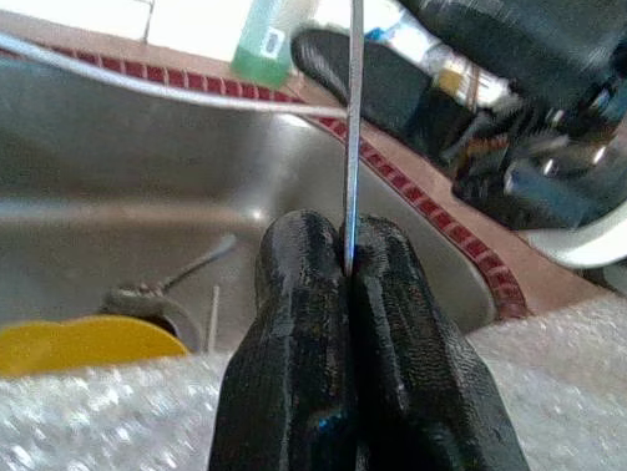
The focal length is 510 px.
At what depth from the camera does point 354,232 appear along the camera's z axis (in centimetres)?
9.0

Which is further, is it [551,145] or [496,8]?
[551,145]

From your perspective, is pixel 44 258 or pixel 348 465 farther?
pixel 44 258

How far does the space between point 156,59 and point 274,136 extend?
0.447 feet

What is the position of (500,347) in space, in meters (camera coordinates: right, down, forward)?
(0.092, 0.055, 0.252)

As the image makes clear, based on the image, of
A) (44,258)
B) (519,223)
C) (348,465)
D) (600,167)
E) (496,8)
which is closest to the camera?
(348,465)

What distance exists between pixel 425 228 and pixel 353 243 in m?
0.37

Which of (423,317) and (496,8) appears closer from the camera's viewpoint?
(423,317)

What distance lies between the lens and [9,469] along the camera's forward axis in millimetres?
109

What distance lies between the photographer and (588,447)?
0.20m

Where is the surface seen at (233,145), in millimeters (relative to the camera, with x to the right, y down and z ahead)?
(-82, -92, 509)

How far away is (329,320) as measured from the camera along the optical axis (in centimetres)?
6.7

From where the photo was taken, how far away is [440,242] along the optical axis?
435 millimetres

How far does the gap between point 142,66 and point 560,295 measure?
1.316 ft

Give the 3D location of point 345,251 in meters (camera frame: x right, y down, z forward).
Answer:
(0.005, 0.003, 0.088)

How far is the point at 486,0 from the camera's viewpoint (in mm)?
114

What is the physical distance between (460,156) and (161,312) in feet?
1.05

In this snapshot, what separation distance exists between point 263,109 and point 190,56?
104 mm

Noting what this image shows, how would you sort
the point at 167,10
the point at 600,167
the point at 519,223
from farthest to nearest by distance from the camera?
the point at 167,10
the point at 519,223
the point at 600,167

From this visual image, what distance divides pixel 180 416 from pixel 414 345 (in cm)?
9.3

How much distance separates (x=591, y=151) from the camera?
0.13m

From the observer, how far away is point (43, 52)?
0.37 metres

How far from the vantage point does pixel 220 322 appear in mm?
447
